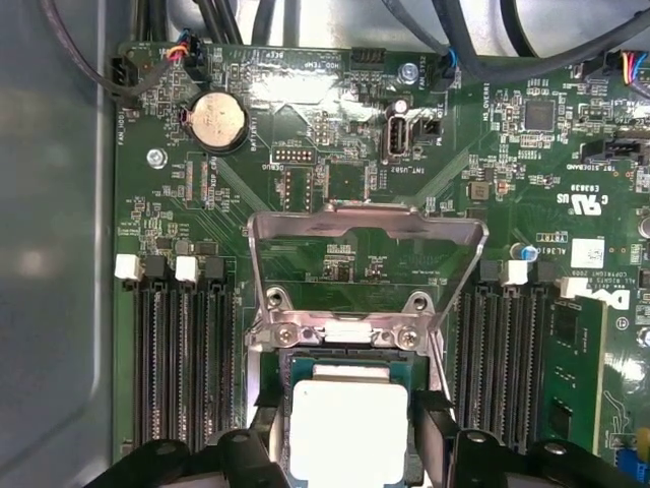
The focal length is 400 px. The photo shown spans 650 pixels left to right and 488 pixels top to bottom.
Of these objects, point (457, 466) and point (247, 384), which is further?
point (247, 384)

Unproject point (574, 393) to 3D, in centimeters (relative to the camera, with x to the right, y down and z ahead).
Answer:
(8.6, 5.0, 13.7)

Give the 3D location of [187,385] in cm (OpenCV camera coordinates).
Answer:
(-5.4, 5.4, 15.7)

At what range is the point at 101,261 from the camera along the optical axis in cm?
14.9

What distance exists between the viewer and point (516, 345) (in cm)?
15.6

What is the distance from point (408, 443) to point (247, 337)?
74mm

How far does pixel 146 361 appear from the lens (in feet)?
0.507

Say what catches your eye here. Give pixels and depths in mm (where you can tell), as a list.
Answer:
- load plate (366, 218)
- cpu (350, 432): 143 mm

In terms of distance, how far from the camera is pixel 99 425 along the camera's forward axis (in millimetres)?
152

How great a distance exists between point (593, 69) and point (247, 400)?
7.30 inches

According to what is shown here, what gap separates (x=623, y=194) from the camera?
15.9 cm

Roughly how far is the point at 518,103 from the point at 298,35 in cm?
9.4

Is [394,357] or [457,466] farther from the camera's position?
[394,357]

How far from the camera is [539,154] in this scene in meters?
0.157

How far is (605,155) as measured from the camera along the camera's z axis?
153mm

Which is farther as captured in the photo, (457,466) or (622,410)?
(622,410)

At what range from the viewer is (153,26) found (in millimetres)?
166
